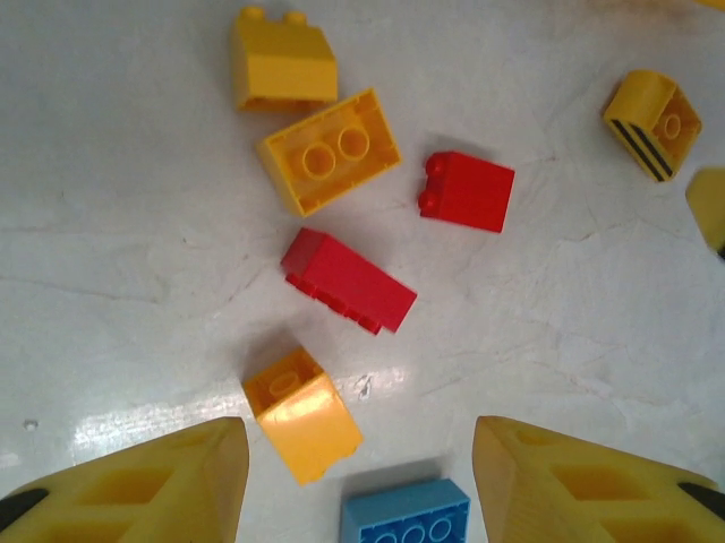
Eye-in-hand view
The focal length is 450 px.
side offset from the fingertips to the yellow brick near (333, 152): Left: 0.009 m
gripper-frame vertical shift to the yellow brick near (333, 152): Up: 0.039 m
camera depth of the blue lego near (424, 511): 0.217 m
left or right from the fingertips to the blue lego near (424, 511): Right
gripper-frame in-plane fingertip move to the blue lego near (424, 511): Right: 0.033 m, then down: 0.128 m
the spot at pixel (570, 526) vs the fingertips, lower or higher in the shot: Lower
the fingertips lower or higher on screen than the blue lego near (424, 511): Higher
